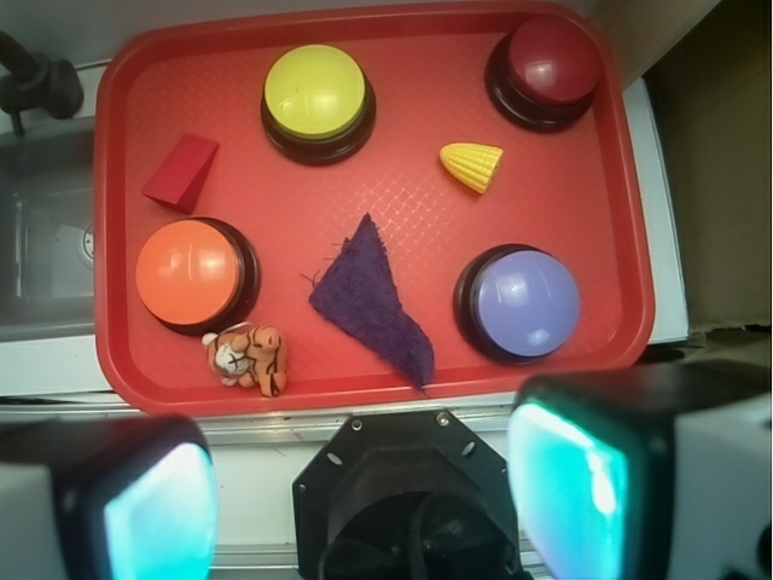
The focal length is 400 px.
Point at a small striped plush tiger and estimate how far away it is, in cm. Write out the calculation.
Pixel: (250, 355)
Edges: (207, 361), (285, 359)
Size in the image = sqrt((285 - 207)**2 + (361 - 359)**2) = 78 px
Real size ~ 5.6 cm
Depth = focal length * real size / size in the image = 400 * 5.6 / 78 = 28.7 cm
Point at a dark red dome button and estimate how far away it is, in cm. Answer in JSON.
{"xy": [551, 67], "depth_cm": 28.7}
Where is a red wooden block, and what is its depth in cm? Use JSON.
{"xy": [182, 170], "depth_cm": 30.9}
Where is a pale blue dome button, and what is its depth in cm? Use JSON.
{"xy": [522, 302], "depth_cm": 27.2}
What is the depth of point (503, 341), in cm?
27.4
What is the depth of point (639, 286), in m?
0.29
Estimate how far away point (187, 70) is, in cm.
32.4
